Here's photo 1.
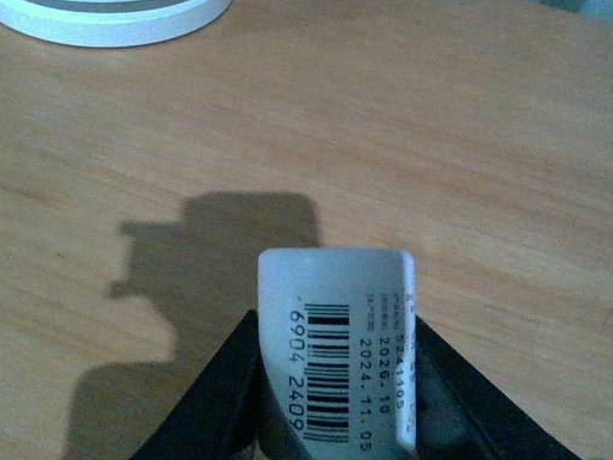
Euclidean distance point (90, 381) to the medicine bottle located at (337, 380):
0.08 m
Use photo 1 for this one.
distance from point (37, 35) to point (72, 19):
0.02 m
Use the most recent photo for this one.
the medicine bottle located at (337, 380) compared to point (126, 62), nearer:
the medicine bottle located at (337, 380)
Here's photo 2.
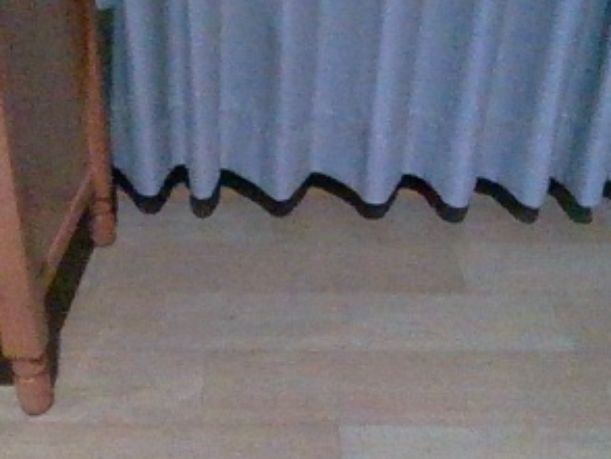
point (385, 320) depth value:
1.04 m
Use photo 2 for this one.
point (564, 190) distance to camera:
1.37 m
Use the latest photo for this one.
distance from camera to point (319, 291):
1.08 m
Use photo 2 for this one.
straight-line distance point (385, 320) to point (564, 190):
0.49 m
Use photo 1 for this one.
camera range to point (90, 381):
0.12 m
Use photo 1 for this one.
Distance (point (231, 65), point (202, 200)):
0.08 m
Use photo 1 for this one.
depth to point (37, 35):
0.21 m
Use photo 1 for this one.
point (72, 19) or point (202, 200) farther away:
point (72, 19)
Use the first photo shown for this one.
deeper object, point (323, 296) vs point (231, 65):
point (231, 65)
